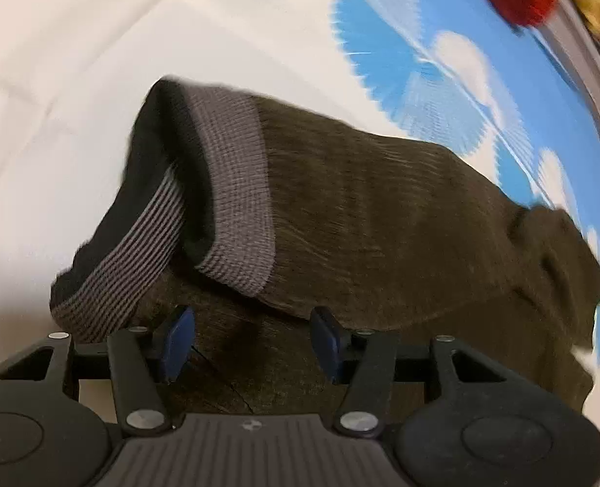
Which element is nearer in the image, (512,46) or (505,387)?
(505,387)

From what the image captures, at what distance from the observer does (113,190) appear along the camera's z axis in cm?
19.6

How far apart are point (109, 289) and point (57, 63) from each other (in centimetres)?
16.6

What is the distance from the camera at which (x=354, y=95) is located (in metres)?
0.312

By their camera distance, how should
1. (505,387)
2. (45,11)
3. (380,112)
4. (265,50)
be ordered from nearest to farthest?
(505,387) < (45,11) < (265,50) < (380,112)

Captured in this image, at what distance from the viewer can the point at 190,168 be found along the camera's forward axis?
0.533ft

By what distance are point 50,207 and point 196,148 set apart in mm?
100

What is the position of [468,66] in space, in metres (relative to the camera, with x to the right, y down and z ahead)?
(0.258, -0.256, 0.454)

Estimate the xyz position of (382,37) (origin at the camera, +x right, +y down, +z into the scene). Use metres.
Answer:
(0.099, -0.228, 0.354)

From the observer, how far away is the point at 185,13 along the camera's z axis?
0.237 m

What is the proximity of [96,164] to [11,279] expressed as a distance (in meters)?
0.087

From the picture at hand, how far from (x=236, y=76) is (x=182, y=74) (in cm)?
4.2

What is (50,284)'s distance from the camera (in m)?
0.170

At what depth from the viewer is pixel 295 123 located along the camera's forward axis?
7.67 inches

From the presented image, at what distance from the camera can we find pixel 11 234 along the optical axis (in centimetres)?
16.1

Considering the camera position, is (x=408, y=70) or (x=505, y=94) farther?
(x=505, y=94)

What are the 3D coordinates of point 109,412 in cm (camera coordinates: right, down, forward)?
(-10.6, 9.9, 17.2)

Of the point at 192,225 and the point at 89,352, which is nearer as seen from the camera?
the point at 89,352

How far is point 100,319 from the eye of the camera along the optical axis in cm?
14.7

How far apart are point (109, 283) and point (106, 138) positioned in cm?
10.3

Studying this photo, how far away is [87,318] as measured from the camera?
0.145 m

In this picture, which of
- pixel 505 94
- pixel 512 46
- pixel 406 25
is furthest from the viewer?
pixel 512 46

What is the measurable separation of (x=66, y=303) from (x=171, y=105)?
112 mm
